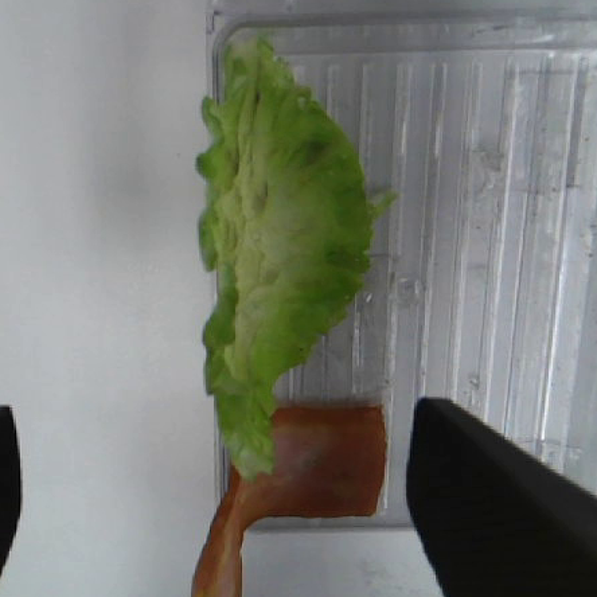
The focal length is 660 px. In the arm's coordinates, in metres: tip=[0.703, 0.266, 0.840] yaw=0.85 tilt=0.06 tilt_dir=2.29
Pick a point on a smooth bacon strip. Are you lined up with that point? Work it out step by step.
Smooth bacon strip: pixel (331, 448)
Going straight down, the gripper lands at: (203, 270)
Offset right in the picture ~ 0.046 m
Offset up in the picture ~ -0.063 m
Picture right, in the arm's axes = (cos(yaw), sin(yaw)) = (cos(0.85), sin(0.85)) = (0.660, 0.751)
Picture up, in the arm's axes = (-sin(yaw), cos(yaw)) = (-0.751, 0.660)
Move = offset right * picture right + offset up * picture up = 0.046 * (0.660, 0.751) + (-0.063) * (-0.751, 0.660) = (0.078, -0.007) m
Target = tip + move = (0.703, 0.266) + (0.078, -0.007) = (0.781, 0.259) m
Distance to move = sqrt(0.078**2 + (-0.007)**2) = 0.078 m
Lined up (within 0.02 m)? 0.078 >= 0.02, so no
